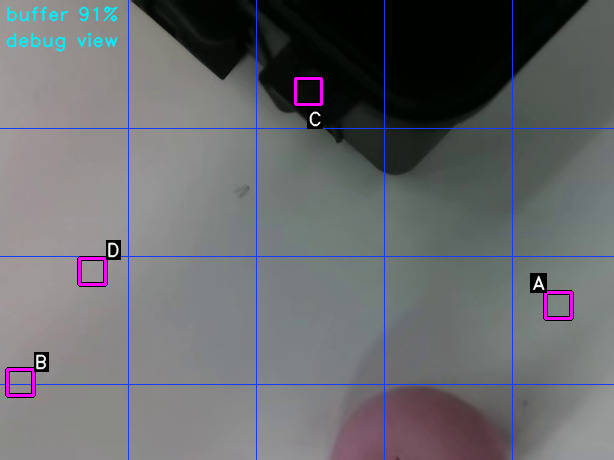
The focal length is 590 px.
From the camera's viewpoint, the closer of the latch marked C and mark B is the latch marked C.
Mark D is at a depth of 0.228 m.
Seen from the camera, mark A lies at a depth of 0.213 m.
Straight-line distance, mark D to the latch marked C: 0.137 m.
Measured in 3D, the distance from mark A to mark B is 0.201 m.
